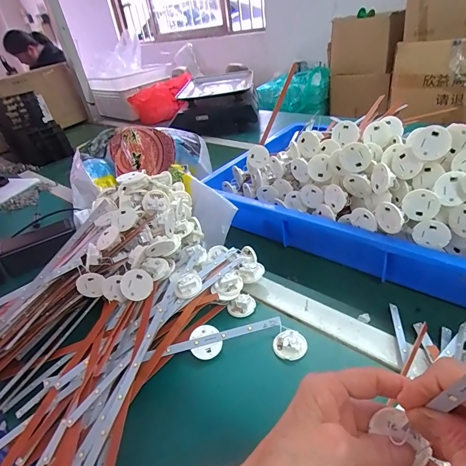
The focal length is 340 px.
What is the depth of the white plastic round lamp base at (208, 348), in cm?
40.3
